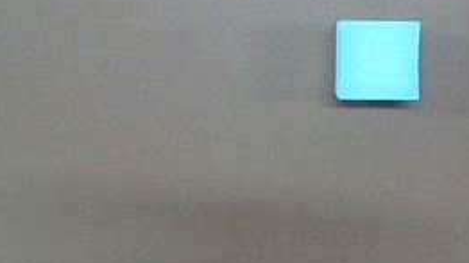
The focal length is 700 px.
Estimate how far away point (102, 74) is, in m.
0.59
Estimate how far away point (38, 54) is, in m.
0.59
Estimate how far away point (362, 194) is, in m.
0.60
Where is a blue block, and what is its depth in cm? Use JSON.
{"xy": [376, 63], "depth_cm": 53.3}
